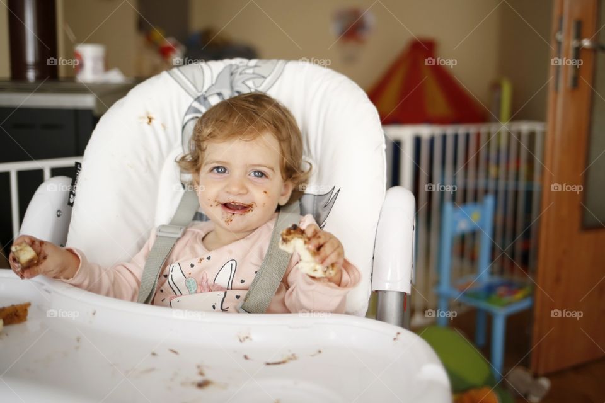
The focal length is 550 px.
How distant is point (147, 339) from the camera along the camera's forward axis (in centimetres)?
75

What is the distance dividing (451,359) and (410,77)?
3.09 m

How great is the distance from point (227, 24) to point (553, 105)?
2.30 meters

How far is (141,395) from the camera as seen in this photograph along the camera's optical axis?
63 centimetres

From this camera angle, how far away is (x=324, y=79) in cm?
110

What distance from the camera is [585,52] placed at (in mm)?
1899

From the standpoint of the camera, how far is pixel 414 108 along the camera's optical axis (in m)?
3.87

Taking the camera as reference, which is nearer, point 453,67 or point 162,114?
point 162,114

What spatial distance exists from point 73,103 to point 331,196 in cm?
78

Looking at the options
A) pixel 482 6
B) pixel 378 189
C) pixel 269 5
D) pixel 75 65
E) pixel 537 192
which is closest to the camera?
pixel 378 189

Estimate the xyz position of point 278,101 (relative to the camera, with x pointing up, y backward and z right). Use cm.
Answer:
(20, -110, -5)

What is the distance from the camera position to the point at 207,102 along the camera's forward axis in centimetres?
112

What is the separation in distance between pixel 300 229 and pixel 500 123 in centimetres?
338

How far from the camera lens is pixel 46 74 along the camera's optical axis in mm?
1747

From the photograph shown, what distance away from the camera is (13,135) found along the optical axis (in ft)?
4.79

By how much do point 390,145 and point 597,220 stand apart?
0.95m

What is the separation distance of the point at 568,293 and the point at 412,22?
9.14 ft

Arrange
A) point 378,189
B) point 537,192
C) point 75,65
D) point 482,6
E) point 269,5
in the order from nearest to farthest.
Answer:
point 378,189 → point 75,65 → point 537,192 → point 269,5 → point 482,6

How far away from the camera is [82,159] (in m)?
1.04

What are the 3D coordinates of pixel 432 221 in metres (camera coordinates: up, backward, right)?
(-0.10, -2.59, 0.61)

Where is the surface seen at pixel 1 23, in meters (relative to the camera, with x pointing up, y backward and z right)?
(0.62, -1.92, -1.04)

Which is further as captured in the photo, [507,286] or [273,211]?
[507,286]

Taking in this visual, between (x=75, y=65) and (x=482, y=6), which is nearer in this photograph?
(x=75, y=65)
